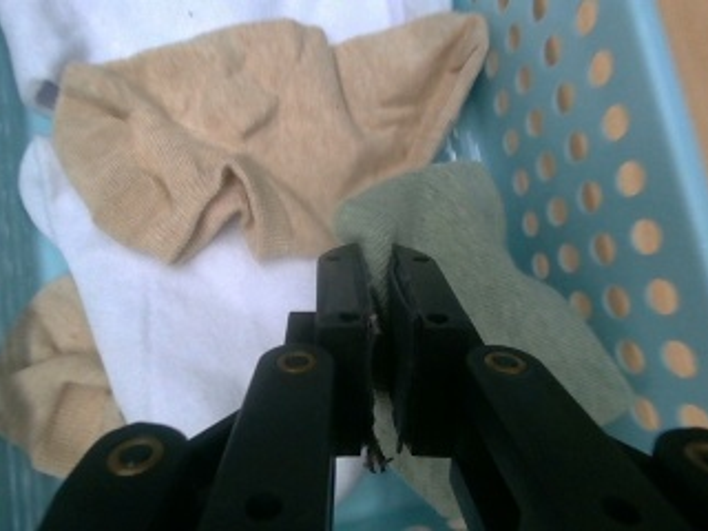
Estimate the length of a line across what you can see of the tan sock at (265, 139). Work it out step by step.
Physical size: about 13.0 cm
Edge pixels: (56, 148), (445, 132)
Apparent size = sqrt((445 - 56)^2 + (148 - 132)^2) = 389 px
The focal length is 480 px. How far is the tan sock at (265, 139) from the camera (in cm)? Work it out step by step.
Depth = focal length * physical size / apparent size = 480 * 13.0 / 389 = 16.0 cm
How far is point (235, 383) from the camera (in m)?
0.151
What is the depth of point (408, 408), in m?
0.080
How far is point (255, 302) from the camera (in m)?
0.158
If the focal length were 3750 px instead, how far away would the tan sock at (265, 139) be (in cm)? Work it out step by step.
Depth = focal length * physical size / apparent size = 3750 * 13.0 / 389 = 125.3 cm
